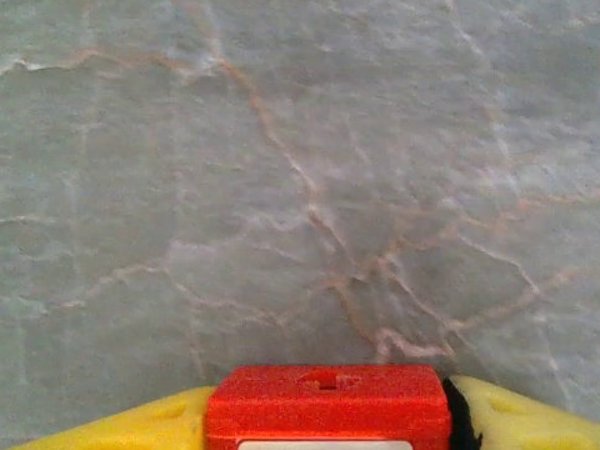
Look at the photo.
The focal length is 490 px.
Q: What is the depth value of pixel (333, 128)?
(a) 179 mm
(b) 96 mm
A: (b)
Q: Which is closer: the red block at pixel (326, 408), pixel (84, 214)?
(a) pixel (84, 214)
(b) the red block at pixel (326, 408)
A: (b)
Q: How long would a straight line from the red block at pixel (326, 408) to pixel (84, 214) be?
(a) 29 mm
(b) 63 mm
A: (b)
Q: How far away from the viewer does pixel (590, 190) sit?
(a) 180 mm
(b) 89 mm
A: (b)
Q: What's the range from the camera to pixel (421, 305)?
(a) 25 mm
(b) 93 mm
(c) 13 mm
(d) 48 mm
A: (b)
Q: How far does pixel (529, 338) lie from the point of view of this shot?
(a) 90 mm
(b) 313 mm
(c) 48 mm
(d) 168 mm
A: (a)
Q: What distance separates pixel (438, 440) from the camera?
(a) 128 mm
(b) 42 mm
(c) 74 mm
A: (c)
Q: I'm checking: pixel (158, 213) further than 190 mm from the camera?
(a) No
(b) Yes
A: (a)
